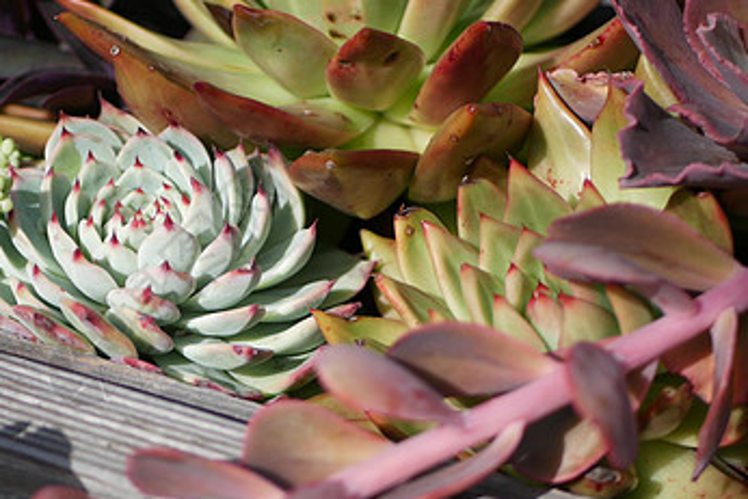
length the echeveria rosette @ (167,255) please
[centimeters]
8.7cm.

